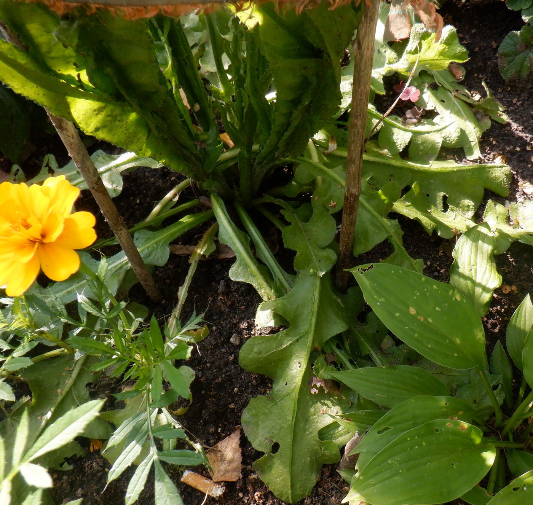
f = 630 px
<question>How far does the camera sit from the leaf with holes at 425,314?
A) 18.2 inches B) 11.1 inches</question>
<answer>A) 18.2 inches</answer>
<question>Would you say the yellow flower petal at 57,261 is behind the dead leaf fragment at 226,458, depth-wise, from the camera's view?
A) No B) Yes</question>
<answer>A) No</answer>
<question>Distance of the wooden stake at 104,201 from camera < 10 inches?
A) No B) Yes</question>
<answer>A) No</answer>
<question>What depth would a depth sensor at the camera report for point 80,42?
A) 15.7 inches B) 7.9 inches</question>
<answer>A) 15.7 inches</answer>
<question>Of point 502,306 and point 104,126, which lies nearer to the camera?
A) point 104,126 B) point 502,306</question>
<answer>A) point 104,126</answer>
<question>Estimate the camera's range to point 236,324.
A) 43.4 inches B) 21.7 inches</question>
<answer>B) 21.7 inches</answer>
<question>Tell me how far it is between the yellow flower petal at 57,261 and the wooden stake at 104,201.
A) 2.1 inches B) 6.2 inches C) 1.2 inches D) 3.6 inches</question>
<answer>D) 3.6 inches</answer>
